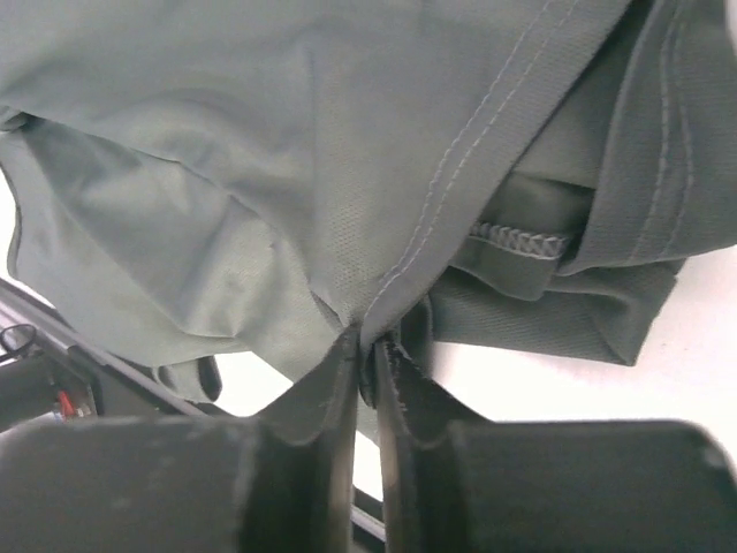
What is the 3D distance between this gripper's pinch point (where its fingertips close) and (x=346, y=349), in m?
0.030

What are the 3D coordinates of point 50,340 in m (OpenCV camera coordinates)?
(-0.337, 0.062, 0.474)

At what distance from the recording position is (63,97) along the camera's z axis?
0.265m

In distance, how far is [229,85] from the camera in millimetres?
195

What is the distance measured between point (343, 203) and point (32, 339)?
0.500 meters

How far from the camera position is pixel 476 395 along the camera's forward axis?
0.176 meters

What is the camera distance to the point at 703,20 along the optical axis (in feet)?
0.320

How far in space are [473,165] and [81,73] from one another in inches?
9.93

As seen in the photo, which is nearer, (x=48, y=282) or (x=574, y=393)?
(x=574, y=393)

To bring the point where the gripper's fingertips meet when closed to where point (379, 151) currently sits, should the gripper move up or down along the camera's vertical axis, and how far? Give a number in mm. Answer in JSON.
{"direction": "up", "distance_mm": 58}

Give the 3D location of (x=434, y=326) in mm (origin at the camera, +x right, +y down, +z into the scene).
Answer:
(24, 15, 157)

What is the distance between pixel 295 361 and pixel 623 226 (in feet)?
0.495

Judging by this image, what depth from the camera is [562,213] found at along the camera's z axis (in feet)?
0.376

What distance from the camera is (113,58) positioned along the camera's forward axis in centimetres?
23.9

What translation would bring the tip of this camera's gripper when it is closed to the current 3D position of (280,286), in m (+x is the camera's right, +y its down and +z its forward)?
(-0.038, -0.016, 0.054)

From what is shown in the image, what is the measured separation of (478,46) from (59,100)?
263mm

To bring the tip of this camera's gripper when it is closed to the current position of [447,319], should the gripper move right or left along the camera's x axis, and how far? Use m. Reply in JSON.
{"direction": "right", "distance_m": 0.029}

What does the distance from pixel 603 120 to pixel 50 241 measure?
0.371 metres

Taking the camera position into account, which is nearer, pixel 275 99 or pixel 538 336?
pixel 538 336

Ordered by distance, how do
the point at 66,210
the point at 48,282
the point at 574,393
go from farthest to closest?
1. the point at 48,282
2. the point at 66,210
3. the point at 574,393

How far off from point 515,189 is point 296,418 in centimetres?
8.1

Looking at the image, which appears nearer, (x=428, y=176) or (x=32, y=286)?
(x=428, y=176)

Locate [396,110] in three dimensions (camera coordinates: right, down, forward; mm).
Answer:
(9, -52, 136)

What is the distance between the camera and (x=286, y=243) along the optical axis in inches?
7.67

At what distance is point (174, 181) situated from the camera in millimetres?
233

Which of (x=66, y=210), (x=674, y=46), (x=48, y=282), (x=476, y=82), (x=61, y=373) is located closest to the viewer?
(x=674, y=46)

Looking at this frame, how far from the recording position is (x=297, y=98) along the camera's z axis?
0.565 feet
